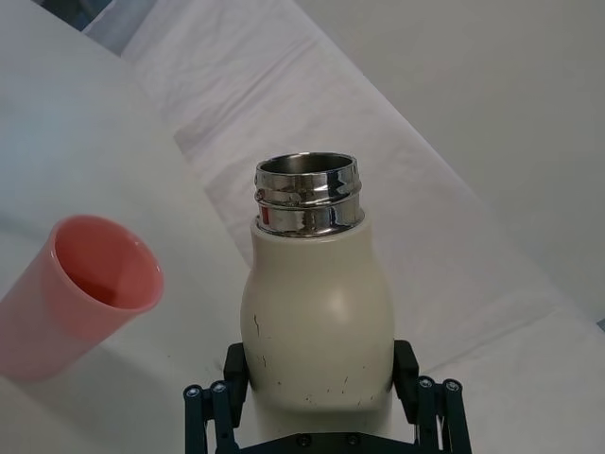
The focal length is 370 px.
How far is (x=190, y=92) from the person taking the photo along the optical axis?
0.733 meters

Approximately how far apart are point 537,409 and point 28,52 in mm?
754

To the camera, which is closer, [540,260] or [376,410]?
[376,410]

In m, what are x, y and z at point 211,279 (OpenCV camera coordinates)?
(-0.108, 0.059, 0.441)

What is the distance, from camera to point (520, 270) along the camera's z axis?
0.464 m

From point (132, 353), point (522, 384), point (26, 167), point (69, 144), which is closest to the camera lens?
point (132, 353)

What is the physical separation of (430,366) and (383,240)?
0.588 feet

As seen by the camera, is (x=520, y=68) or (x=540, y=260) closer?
(x=540, y=260)

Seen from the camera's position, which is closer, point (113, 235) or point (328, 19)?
point (113, 235)

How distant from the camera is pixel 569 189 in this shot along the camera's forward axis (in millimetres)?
690

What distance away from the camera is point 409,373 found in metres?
0.157

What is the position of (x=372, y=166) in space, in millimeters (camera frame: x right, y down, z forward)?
(107, -94, 564)

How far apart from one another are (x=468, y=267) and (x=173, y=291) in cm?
36.7

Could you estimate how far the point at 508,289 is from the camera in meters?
0.466

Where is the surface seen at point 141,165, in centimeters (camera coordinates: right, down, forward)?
(-21.2, -8.5, 48.9)

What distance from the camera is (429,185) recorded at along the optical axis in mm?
526

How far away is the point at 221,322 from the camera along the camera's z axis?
1.325 ft

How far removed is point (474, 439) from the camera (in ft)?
1.493

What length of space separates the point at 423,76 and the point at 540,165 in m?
0.310

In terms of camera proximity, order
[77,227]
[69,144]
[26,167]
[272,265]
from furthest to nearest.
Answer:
[69,144] > [26,167] > [77,227] > [272,265]

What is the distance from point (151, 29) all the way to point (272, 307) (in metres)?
0.867

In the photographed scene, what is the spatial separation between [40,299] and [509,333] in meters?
0.484

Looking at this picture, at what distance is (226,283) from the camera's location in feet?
1.514
